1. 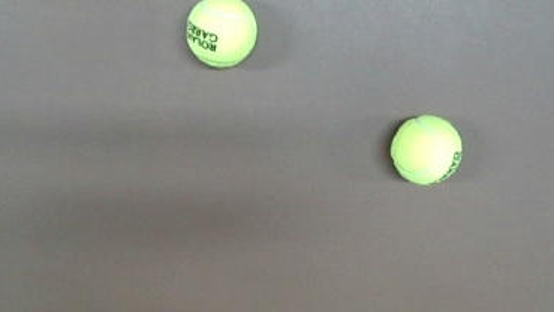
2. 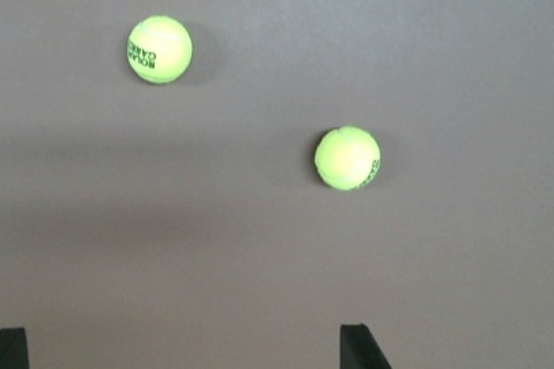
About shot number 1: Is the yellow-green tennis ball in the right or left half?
right
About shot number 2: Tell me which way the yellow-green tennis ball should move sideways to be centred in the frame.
right
